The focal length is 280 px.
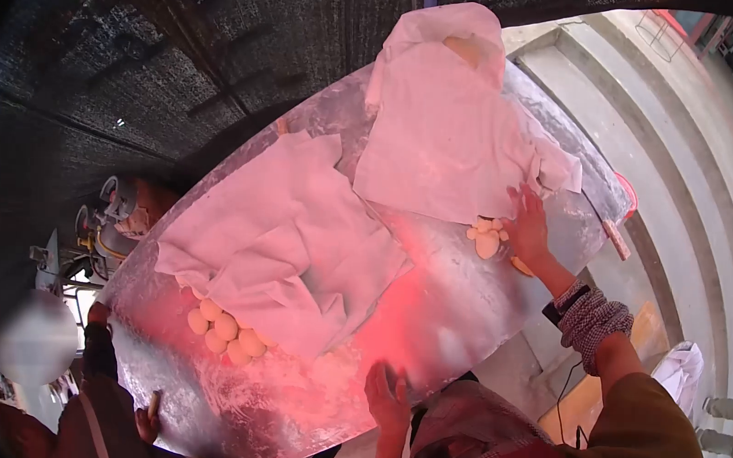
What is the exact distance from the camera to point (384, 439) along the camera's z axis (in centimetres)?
39.8

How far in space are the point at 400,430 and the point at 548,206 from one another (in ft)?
1.916

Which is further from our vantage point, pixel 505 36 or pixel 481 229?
pixel 505 36

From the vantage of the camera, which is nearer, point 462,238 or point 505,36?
point 462,238

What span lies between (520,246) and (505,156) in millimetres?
198

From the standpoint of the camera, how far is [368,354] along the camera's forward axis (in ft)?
1.958

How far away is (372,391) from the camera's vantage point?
46.6cm

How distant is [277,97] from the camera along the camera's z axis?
1.127 m

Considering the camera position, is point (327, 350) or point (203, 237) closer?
point (327, 350)

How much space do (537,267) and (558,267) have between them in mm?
42

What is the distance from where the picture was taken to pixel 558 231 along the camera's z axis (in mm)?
550

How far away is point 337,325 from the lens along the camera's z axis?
533mm

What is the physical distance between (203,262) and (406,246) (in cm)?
50.2

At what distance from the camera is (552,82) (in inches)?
43.47

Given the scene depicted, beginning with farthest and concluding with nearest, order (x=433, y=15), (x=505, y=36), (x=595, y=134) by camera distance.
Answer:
1. (x=505, y=36)
2. (x=595, y=134)
3. (x=433, y=15)

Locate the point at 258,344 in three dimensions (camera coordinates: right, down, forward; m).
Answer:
(-0.261, 0.276, 0.600)

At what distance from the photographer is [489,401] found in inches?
21.26

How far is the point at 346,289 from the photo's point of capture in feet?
1.871

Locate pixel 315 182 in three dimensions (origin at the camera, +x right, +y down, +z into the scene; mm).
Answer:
(-121, -109, 649)

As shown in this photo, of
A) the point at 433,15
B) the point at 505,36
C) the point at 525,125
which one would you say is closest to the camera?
the point at 433,15

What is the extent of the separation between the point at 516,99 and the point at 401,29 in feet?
1.171

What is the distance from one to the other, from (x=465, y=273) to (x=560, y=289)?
0.215 metres

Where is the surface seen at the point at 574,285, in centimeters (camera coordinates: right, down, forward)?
(33.0, 9.0, 35.1)
